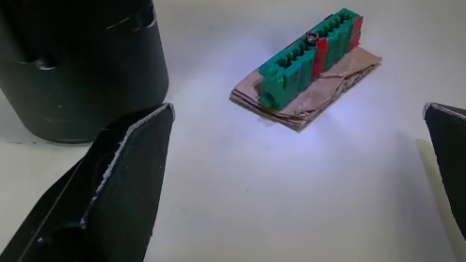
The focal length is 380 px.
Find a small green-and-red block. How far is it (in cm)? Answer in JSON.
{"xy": [295, 67], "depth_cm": 11.8}
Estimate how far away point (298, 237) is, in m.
0.093
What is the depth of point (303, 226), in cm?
9.6
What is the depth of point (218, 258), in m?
0.088
